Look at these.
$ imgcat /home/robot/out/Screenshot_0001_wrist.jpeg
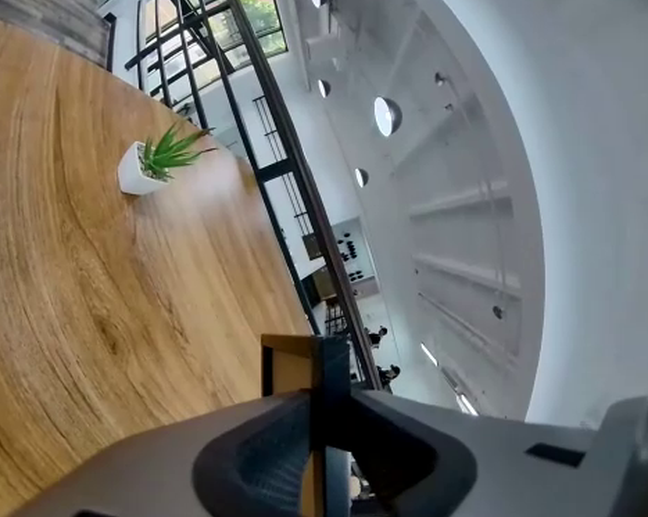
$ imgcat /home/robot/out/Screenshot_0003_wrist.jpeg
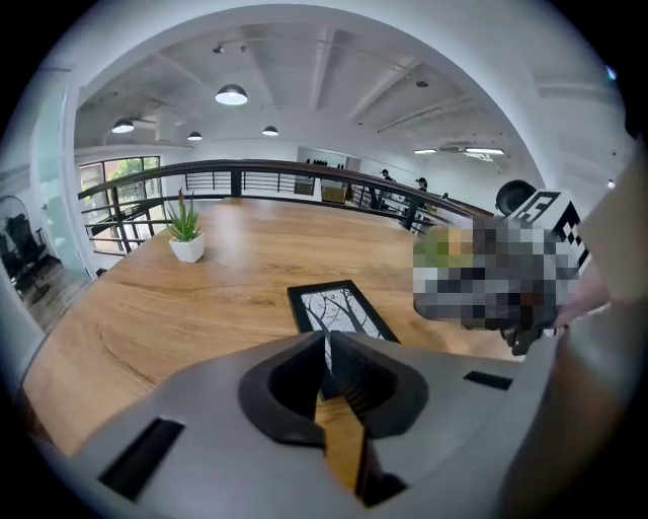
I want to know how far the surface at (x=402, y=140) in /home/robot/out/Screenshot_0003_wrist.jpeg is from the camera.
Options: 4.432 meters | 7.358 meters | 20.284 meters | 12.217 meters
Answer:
4.432 meters
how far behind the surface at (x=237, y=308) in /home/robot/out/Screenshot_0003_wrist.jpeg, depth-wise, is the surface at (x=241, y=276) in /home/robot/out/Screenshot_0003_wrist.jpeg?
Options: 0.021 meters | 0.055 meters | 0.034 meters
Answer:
0.055 meters
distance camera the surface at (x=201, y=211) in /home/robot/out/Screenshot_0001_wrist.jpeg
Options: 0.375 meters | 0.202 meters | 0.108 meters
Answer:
0.375 meters
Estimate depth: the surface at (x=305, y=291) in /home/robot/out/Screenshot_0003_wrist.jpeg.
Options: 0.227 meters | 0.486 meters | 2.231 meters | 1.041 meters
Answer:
0.227 meters
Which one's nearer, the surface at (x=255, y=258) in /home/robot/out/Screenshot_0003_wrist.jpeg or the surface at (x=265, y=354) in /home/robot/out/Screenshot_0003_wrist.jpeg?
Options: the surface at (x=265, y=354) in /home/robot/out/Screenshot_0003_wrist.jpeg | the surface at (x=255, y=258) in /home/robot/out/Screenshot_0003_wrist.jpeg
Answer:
the surface at (x=265, y=354) in /home/robot/out/Screenshot_0003_wrist.jpeg
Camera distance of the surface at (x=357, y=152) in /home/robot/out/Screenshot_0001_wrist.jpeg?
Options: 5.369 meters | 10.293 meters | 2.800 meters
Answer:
5.369 meters
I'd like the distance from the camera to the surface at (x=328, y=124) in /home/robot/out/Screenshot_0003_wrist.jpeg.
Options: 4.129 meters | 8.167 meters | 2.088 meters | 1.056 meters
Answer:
4.129 meters
